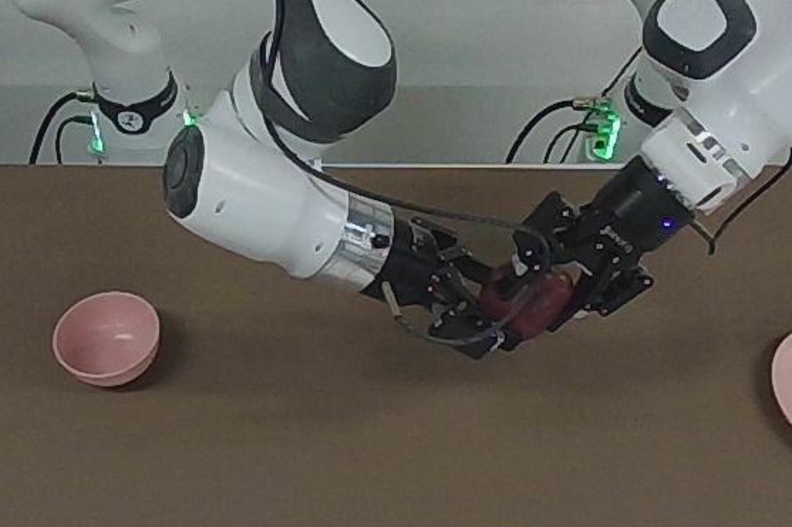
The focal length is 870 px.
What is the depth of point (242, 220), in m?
0.652
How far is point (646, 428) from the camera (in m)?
0.996
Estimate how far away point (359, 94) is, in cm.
64.8
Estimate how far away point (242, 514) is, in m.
0.926
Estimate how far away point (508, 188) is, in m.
1.221
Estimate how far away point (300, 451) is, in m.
0.973
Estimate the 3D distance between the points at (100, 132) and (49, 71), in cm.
63.4
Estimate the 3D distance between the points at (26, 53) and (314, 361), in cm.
120.8
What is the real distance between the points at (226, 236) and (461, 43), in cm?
132.4
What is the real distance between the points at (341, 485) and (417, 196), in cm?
44.2
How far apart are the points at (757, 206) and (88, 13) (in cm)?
93.2
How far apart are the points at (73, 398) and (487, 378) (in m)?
0.483
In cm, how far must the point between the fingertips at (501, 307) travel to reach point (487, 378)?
20.2
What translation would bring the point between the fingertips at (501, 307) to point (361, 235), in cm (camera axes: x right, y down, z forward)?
-13.2, -5.5, -15.1
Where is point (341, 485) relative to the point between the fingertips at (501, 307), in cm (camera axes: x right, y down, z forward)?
-16.0, 19.1, 10.3
